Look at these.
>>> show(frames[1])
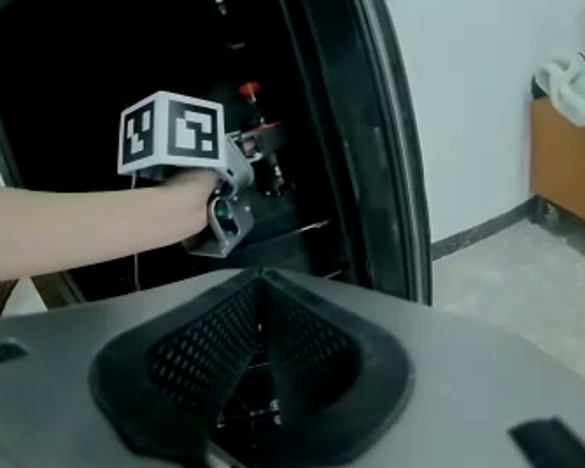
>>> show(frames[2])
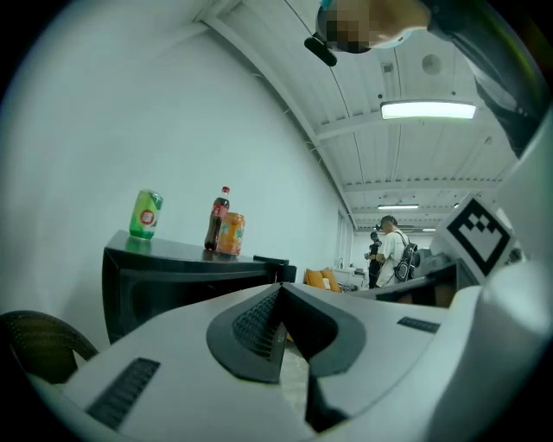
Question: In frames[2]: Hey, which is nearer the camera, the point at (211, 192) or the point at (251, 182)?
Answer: The point at (211, 192).

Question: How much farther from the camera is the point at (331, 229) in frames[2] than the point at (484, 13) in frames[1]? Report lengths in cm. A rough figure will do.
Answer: 205 centimetres.

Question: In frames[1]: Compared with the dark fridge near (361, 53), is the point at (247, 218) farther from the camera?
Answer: Yes.

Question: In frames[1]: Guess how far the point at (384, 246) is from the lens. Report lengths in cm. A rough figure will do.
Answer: 25 centimetres.

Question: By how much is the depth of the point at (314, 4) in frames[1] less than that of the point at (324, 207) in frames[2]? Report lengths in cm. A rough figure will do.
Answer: 210 centimetres.

